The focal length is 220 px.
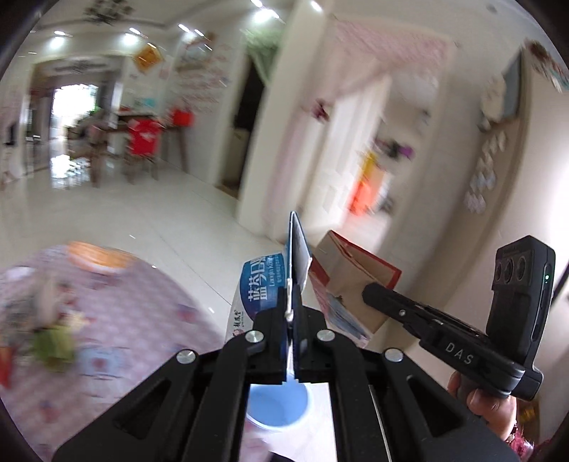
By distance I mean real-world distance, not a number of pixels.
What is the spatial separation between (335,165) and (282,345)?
6.727 ft

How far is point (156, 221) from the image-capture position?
5.331ft

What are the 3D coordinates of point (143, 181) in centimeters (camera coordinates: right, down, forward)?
(-182.0, -71.2, 227.1)

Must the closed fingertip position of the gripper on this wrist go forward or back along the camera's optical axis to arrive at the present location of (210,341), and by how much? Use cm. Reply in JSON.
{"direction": "forward", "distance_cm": 11.7}

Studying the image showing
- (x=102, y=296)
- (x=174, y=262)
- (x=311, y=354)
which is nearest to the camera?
(x=311, y=354)

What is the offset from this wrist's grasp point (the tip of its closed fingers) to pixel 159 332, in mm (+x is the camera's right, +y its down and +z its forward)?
(-165, 89, 99)

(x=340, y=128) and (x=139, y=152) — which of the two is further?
(x=139, y=152)

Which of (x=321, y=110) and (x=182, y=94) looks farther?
(x=182, y=94)

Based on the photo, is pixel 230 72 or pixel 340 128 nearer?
pixel 340 128

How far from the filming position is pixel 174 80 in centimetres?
264.1

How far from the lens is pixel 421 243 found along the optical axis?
1213 mm

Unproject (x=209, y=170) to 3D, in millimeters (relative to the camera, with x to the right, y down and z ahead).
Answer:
(-1005, -865, 2631)

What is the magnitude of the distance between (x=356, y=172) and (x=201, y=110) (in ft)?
7.175

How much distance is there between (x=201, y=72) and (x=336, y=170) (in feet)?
7.960

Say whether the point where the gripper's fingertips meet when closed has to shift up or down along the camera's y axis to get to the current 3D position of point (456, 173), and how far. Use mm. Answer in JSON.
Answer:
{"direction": "up", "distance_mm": 395}

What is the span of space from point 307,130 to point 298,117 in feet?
0.399

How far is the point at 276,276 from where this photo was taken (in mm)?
144

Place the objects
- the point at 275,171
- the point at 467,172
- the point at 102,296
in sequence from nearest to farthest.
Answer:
the point at 102,296
the point at 467,172
the point at 275,171

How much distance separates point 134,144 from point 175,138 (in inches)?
40.85

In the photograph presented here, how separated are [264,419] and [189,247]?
1.246 m

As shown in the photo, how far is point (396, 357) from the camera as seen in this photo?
0.063 metres

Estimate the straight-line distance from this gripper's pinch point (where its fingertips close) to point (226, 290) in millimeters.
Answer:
1199

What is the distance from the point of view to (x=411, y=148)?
11.265 feet

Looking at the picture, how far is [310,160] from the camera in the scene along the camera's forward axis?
1710mm

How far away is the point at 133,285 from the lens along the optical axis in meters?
0.273

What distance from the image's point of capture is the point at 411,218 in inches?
47.72

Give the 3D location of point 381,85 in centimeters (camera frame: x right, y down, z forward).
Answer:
(98.3, -159.2, 172.3)
